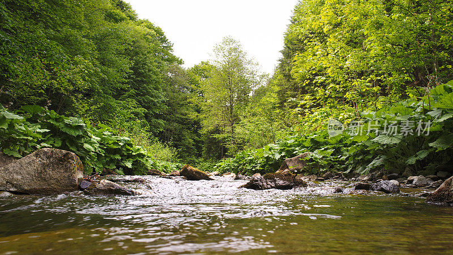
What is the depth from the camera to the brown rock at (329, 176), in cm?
599.2
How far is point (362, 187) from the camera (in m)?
3.686
